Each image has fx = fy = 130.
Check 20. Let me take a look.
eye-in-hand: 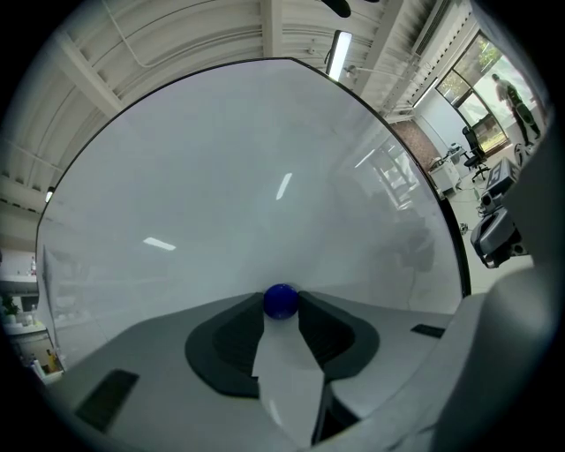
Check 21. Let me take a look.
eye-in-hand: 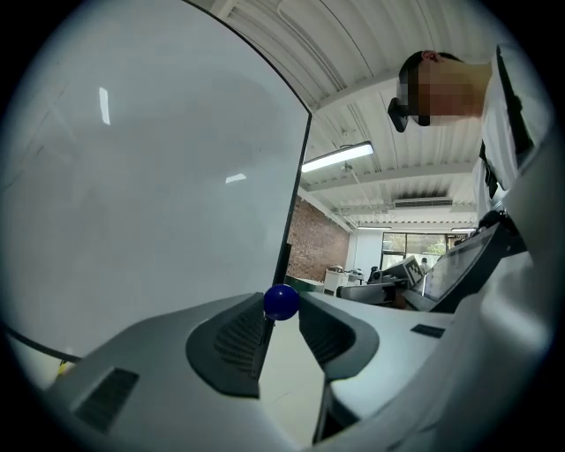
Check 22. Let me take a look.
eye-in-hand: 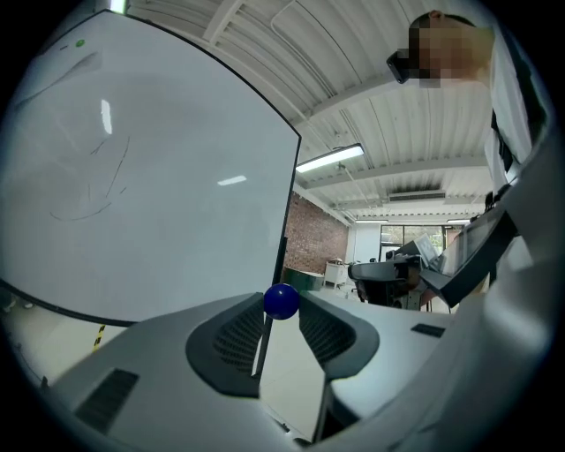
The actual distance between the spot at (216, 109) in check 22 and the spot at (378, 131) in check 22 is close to 2697 mm.
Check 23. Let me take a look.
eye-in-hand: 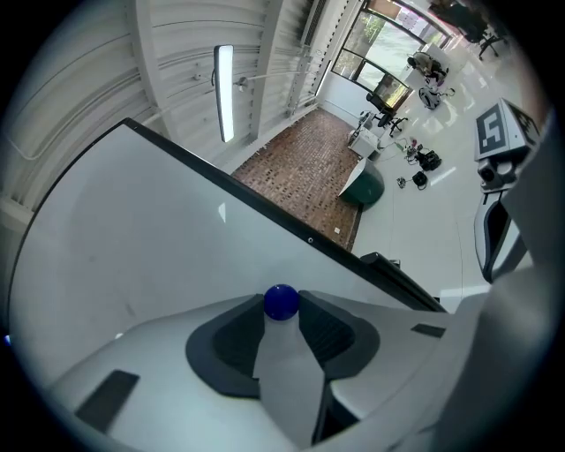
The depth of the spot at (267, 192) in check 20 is 159 mm.
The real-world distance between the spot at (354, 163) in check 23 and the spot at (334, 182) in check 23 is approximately 1282 mm.
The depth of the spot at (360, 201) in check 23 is 2849 mm.
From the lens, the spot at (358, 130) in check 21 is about 1850 mm away.
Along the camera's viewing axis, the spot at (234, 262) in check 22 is 485 mm out.
